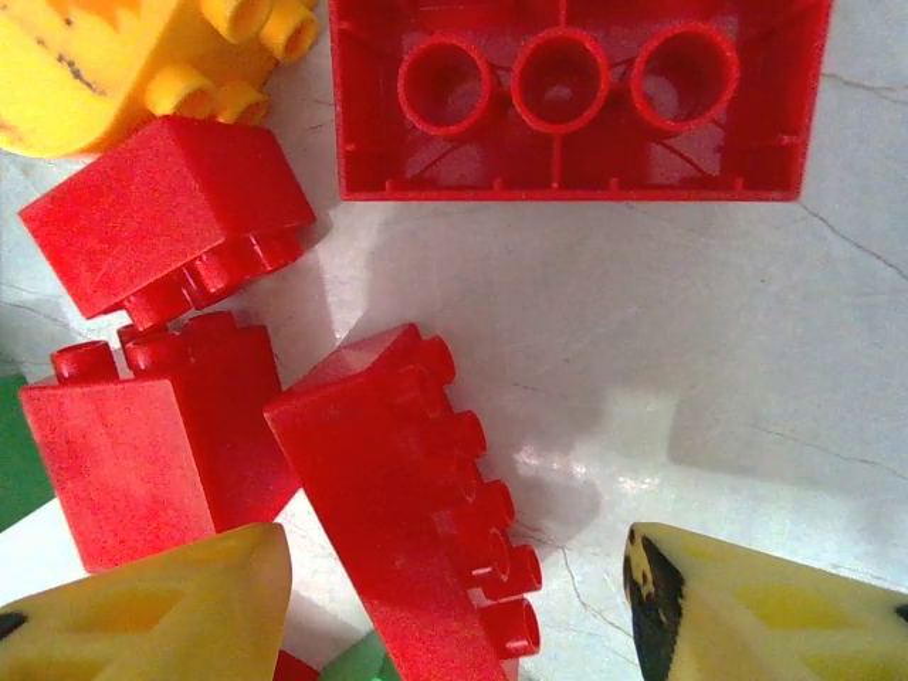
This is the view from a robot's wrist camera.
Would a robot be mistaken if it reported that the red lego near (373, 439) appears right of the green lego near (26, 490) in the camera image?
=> no
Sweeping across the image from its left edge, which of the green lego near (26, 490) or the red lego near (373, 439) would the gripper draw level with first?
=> the green lego
